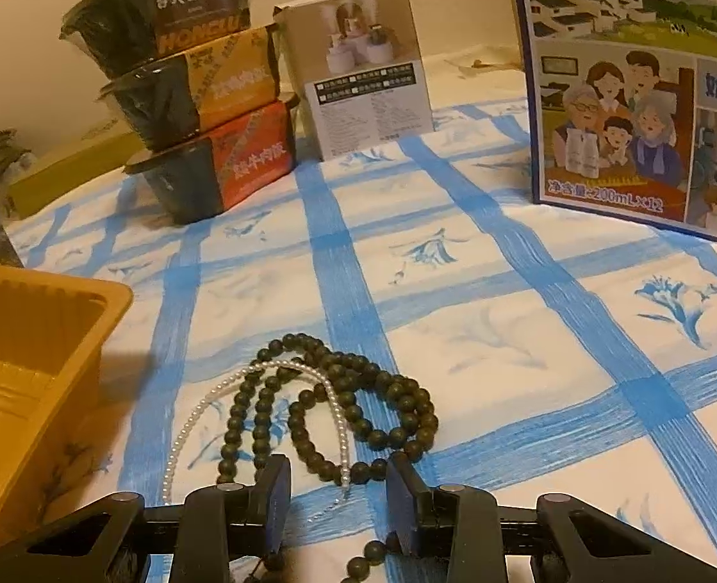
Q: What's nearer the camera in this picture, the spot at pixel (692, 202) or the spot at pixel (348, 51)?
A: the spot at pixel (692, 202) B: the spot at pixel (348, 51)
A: A: the spot at pixel (692, 202)
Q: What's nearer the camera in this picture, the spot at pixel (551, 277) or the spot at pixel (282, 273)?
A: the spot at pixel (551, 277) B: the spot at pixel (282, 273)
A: A: the spot at pixel (551, 277)
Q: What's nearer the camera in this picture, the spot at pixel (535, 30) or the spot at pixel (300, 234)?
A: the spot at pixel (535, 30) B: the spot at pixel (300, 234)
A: A: the spot at pixel (535, 30)
